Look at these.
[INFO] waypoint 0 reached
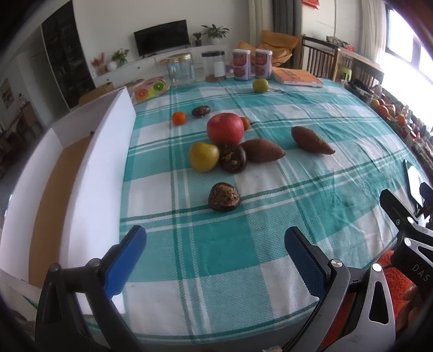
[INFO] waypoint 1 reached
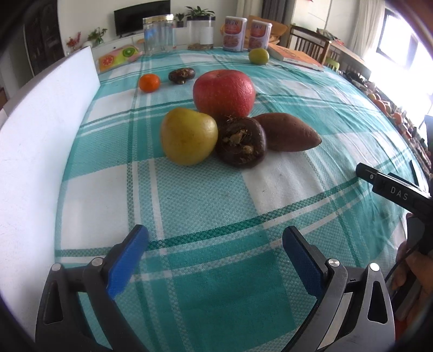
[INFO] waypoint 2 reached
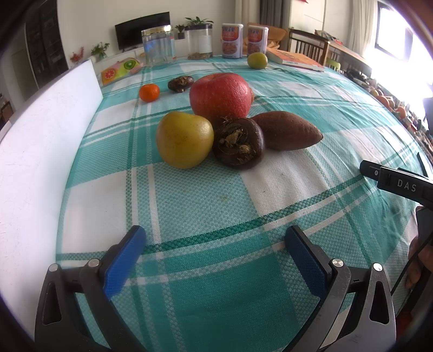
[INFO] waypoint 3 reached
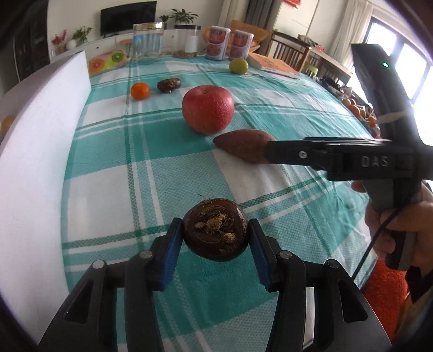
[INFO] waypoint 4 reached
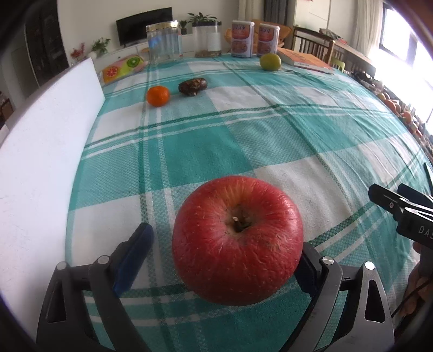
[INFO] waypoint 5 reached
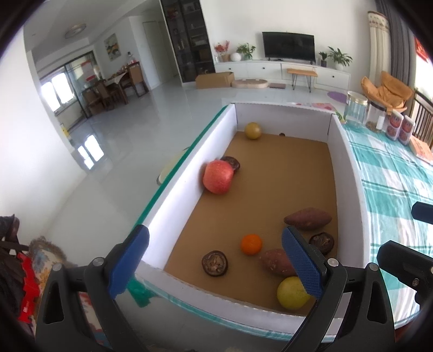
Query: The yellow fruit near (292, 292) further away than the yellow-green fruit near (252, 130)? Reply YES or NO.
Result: NO.
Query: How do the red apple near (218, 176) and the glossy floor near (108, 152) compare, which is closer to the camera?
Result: The red apple.
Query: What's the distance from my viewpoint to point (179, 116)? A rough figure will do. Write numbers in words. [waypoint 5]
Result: Two thousand forty-seven millimetres.
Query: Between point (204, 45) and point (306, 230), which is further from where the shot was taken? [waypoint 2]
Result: Point (204, 45).
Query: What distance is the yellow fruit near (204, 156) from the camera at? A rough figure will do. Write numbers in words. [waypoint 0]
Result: Two hundred forty-four millimetres.
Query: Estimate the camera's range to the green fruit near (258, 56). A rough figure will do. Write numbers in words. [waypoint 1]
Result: Three hundred eight millimetres.
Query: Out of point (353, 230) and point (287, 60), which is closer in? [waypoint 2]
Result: Point (353, 230).
